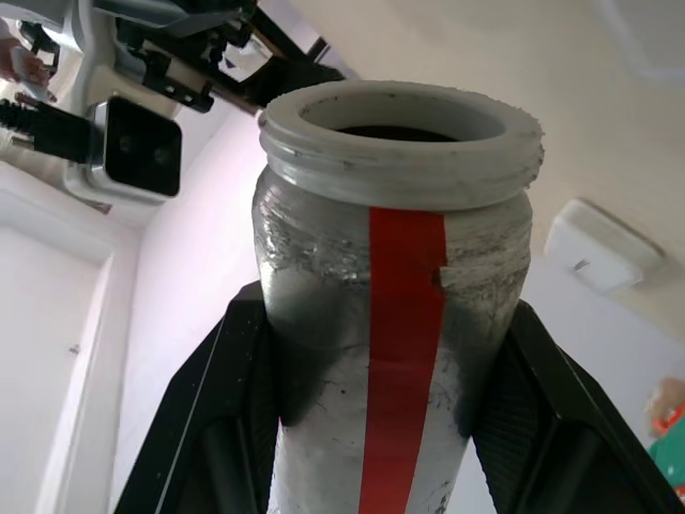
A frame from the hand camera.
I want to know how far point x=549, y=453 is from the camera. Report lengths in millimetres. ~61 mm
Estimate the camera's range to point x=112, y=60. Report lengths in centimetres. ~16.1 cm
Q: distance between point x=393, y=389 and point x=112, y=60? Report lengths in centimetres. ~16.6 cm
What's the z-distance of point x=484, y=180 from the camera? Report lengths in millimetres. ~56 mm
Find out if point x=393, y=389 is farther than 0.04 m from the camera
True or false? True
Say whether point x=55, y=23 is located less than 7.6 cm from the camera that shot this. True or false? False
